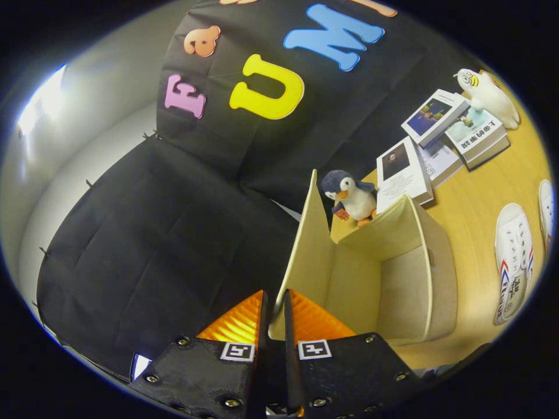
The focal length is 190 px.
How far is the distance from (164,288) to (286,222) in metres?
0.815

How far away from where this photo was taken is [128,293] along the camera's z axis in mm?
526

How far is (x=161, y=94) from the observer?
0.767 m

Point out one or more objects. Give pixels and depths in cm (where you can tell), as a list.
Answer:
- pale plush toy (489, 96)
- small penguin toy (351, 195): 55.6 cm
- wooden table (470, 203)
- cream storage box (393, 273): 35.2 cm

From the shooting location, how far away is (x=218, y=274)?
79.3 centimetres

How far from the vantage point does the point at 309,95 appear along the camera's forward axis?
2.154 feet

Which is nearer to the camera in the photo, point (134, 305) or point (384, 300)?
point (384, 300)

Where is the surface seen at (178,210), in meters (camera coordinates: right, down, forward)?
(-0.500, 0.004, 0.855)

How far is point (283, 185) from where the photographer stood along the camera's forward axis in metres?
1.121

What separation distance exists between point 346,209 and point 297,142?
18.17 inches

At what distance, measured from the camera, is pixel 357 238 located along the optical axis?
366mm

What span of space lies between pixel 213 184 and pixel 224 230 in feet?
1.080

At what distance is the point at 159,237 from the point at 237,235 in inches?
15.56

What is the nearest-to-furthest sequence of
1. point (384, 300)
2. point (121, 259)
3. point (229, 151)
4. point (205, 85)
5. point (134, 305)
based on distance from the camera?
1. point (384, 300)
2. point (134, 305)
3. point (121, 259)
4. point (205, 85)
5. point (229, 151)

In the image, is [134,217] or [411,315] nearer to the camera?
[411,315]

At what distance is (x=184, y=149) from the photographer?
3.539ft

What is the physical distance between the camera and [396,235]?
335mm

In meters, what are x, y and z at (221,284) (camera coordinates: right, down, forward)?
(-0.261, 0.389, 0.773)
